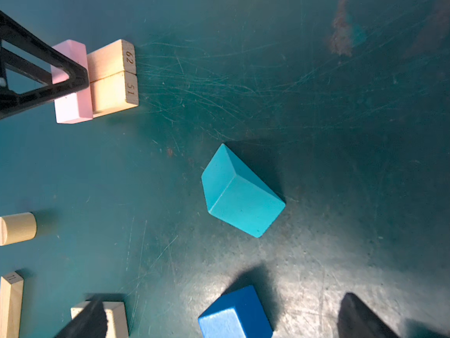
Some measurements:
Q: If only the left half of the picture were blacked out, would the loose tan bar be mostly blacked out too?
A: yes
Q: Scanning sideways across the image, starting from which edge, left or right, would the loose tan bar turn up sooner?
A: left
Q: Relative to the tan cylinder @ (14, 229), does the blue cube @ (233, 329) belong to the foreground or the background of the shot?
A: the foreground
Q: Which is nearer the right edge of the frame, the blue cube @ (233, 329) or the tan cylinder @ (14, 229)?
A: the blue cube
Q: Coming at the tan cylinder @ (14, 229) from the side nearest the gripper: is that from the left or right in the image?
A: right
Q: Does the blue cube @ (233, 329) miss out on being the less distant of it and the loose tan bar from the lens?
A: no
